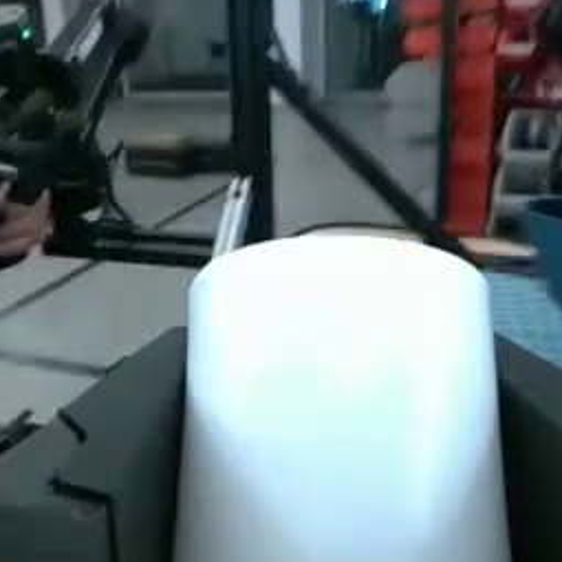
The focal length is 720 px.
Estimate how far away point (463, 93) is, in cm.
241.9
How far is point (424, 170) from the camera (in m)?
2.661
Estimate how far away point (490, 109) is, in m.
2.356
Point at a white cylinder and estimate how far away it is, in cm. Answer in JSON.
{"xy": [342, 496], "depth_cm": 7.6}
